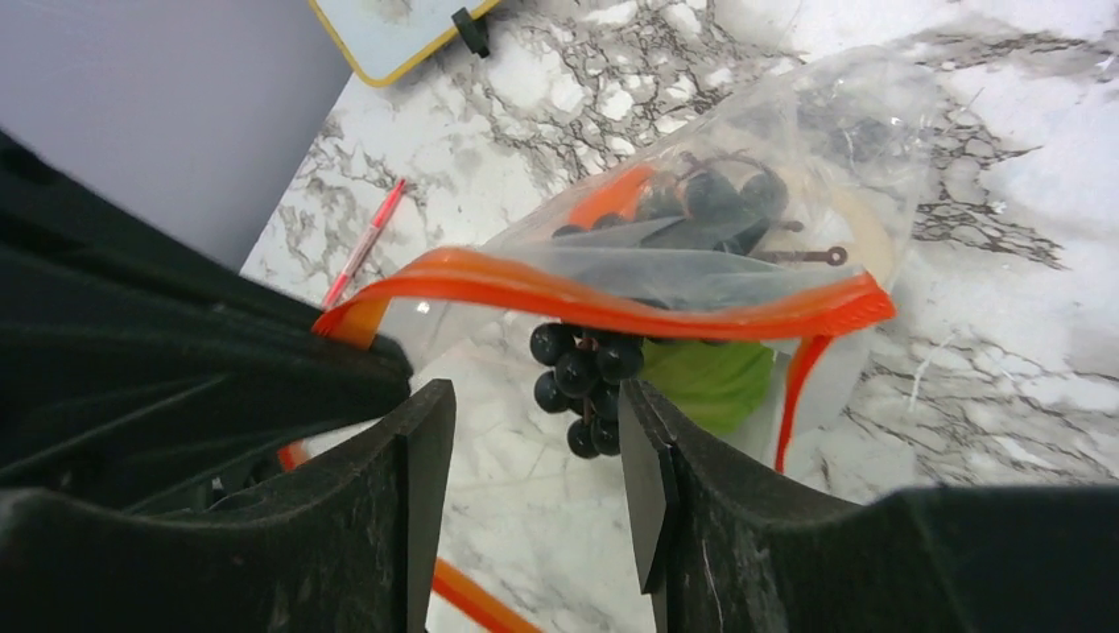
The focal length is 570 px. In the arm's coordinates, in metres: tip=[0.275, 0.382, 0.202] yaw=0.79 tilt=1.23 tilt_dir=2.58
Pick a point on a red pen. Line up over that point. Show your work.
Red pen: pixel (389, 203)
Going straight down, the gripper lands at: (728, 440)
Error right in the image: about -0.258 m
Error up in the image: about 0.205 m
Image right, in the arm's axes = (cos(yaw), sin(yaw)) = (cos(0.79), sin(0.79)) = (0.704, 0.710)
Image up, in the arm's axes = (-sin(yaw), cos(yaw)) = (-0.710, 0.704)
Move = error right * image right + error up * image up = -0.258 * (0.704, 0.710) + 0.205 * (-0.710, 0.704) = (-0.327, -0.039) m
Goal = tip + move = (0.275, 0.382) + (-0.327, -0.039) = (-0.052, 0.343) m
Distance to move = sqrt((-0.327)^2 + (-0.039)^2) = 0.329 m
Lined up before moving (within 0.02 m)? 0.329 >= 0.02, so no
